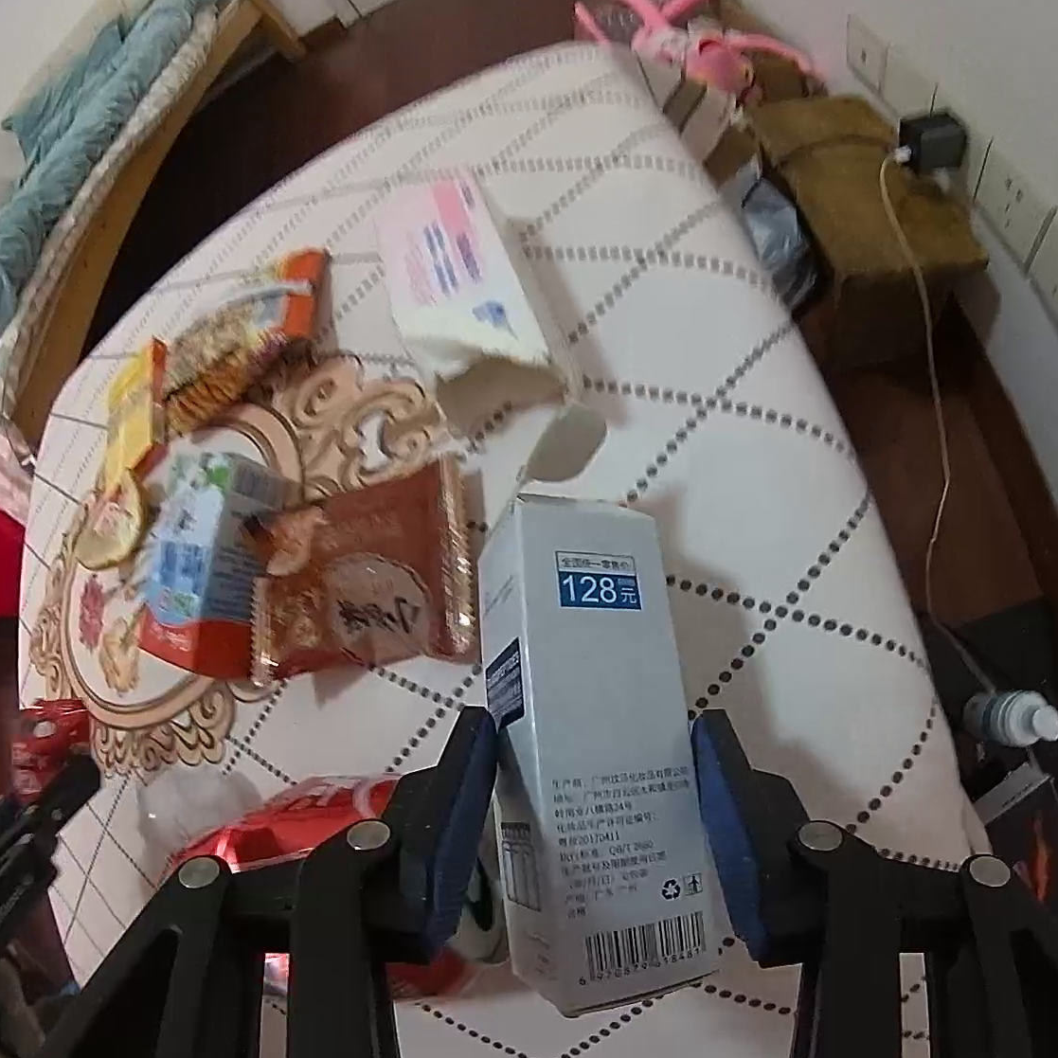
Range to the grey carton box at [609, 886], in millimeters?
94
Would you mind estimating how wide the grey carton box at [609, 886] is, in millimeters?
37
